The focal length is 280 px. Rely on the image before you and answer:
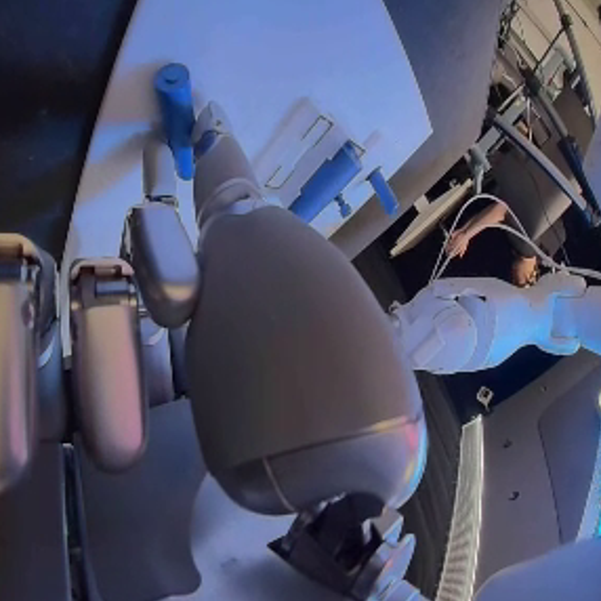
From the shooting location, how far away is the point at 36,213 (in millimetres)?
92

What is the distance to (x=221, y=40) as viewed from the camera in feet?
0.292

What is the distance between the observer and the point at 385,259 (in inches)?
95.40

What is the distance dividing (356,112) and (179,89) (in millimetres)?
150

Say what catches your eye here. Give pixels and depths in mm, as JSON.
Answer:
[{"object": "held peg", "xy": [175, 114], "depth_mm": 91}]

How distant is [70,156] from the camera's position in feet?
0.279

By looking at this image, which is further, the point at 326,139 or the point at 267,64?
the point at 326,139

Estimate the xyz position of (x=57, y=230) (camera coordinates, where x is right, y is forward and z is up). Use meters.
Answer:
(-0.126, 0.110, 0.025)

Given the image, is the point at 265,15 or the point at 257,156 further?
the point at 257,156

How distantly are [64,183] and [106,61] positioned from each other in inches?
2.16

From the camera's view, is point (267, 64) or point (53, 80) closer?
point (53, 80)

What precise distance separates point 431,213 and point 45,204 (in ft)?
6.091

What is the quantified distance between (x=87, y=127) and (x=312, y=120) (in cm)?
12.2

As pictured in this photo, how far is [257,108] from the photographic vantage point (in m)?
0.132

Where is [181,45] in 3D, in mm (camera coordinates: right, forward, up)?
(-40, 80, 76)

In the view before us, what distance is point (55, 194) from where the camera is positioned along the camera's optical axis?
93 millimetres

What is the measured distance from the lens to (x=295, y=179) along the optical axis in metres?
0.192

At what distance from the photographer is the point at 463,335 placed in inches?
14.96
